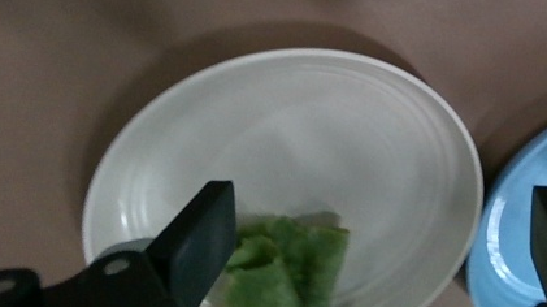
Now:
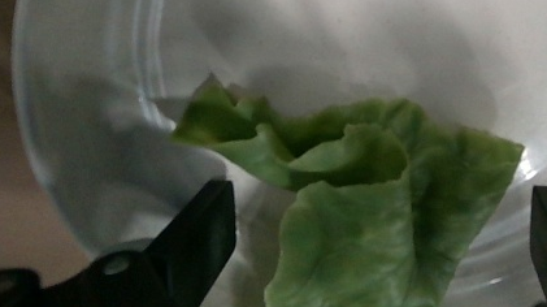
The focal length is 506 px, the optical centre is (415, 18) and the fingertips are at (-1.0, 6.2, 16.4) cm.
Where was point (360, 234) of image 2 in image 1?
[262, 294]
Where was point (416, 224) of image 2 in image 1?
[297, 282]
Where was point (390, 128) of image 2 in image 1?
[272, 235]
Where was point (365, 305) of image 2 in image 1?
out of view
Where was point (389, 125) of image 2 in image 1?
[272, 233]
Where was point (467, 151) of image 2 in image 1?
[318, 239]
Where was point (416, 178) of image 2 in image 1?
[294, 257]
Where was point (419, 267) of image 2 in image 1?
[303, 305]
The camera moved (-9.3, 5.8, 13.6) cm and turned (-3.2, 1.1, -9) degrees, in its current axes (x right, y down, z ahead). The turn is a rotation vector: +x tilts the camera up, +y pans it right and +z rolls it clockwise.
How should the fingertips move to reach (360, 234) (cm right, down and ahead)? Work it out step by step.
Same point in image 1: (262, 294)
Lens distortion: small
Without the rotation = (262, 294) rotated by (3.2, -1.1, 9) degrees = (217, 233)
Shift in x = 217 − 360 = -143 px
Pixels from centre = 217 − 415 = -198 px
Depth = (focal length × move right − pixels from centre × move ahead) / shift = (506 × (-9.3) − (-198) × 13.6) / (-143) = (-4705.8 − (-2692.8)) / (-143) = -2013 / (-143) = 14.1 cm
Right of the camera = (x − centre x) × depth / focal length = (360 − 415) × 14.1 / 506 = -1.5 cm
Down from the camera = (y − centre y) × depth / focal length = (234 − 18) × 14.1 / 506 = 6.0 cm
From the fingertips = (right, down, depth) − fingertips = (-1.5, 6.0, 14.1) − (-1.0, 6.2, 16.4) = (-0.5, -0.2, -2.3) cm
Would closing now pinch that exact spot? yes
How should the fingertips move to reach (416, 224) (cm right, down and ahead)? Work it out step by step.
Same point in image 1: (297, 282)
Lens distortion: small
Without the rotation = (297, 282) rotated by (3.2, -1.1, 9) degrees = (253, 227)
Shift in x = 253 − 416 = -163 px
Pixels from centre = 253 − 415 = -162 px
Depth = (focal length × move right − pixels from centre × move ahead) / shift = (506 × (-9.3) − (-162) × 13.6) / (-163) = (-4705.8 − (-2203.2)) / (-163) = -2502.6 / (-163) = 15.4 cm
Right of the camera = (x − centre x) × depth / focal length = (416 − 415) × 15.4 / 506 = 0.0 cm
Down from the camera = (y − centre y) × depth / focal length = (224 − 18) × 15.4 / 506 = 6.3 cm
From the fingertips = (right, down, depth) − fingertips = (0.0, 6.3, 15.4) − (-1.0, 6.2, 16.4) = (1.0, 0.1, -1.0) cm
Would closing now pinch that exact spot? yes
